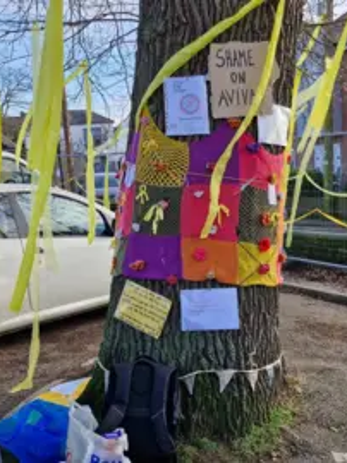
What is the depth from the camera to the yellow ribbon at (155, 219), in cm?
320.5
